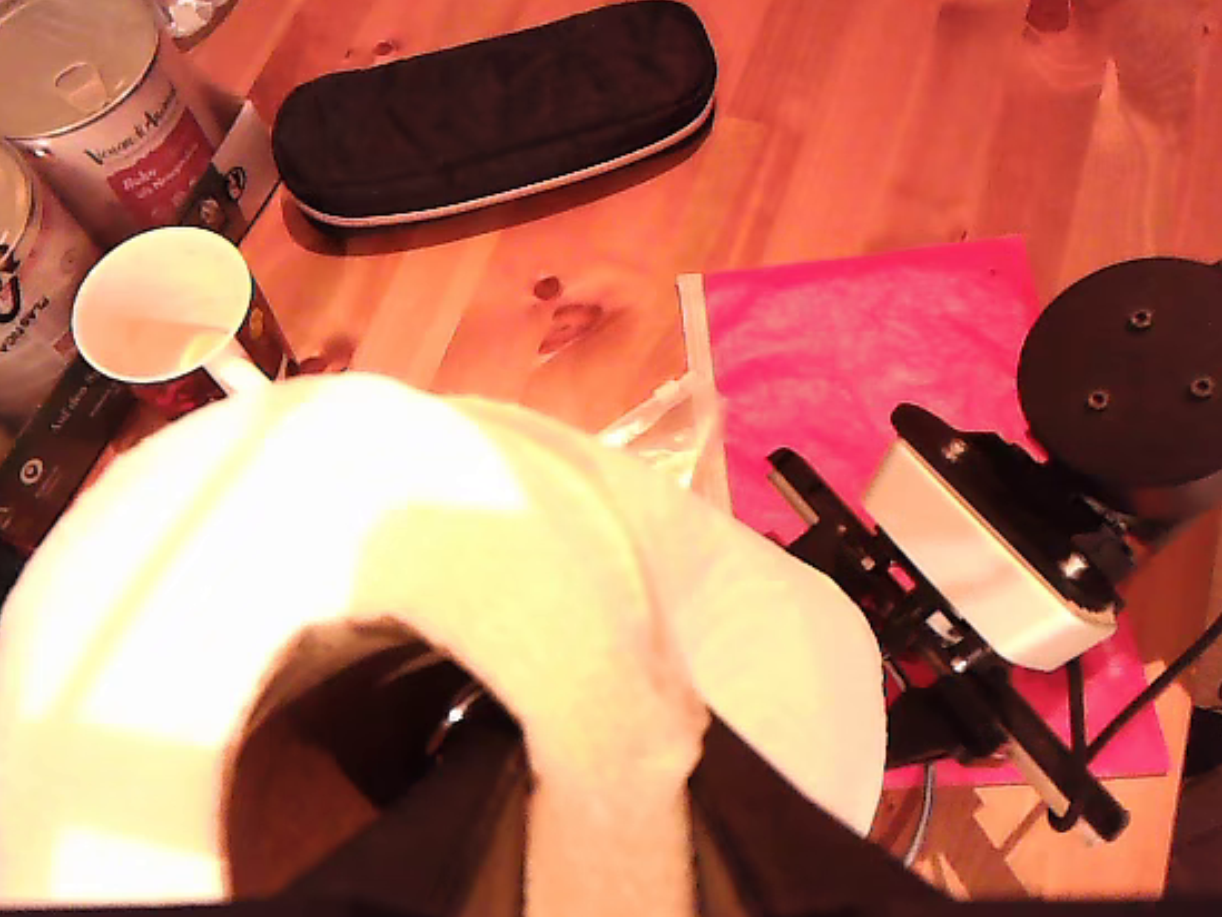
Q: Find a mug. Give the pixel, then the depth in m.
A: (168, 308), 0.47 m
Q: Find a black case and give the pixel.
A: (495, 107)
